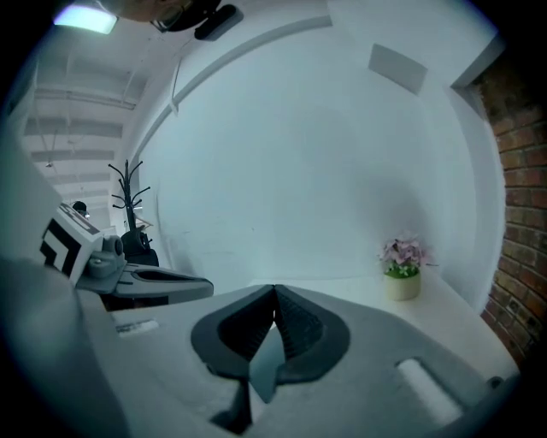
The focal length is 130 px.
Quick sanity check: the spot at pixel column 166, row 216 more than 76 centimeters out from the camera? (Y/N)
=> Y
So how far away from us is the spot at pixel column 219, row 133 in this picture (cm)? Leave out the unit.
=> 64.4
How far off is the spot at pixel column 371, row 303 from whoever took this picture (cm)? Leave out the unit.
=> 30.5
Which is closest to the camera between the spot at pixel column 202, row 112 and the spot at pixel column 311, row 234?
=> spot at pixel column 311, row 234
Now find how far the spot at pixel column 202, row 112 is from the spot at pixel column 214, row 151. In cm, please. Leave out the unit.
=> 39.0
Depth reading at the spot at pixel column 214, row 151 (cm)? Leave out the unit.
=> 66.7
Tell me the distance between the camera and the spot at pixel column 329, row 188. In cm, please. Leave out the unit.
=> 46.6
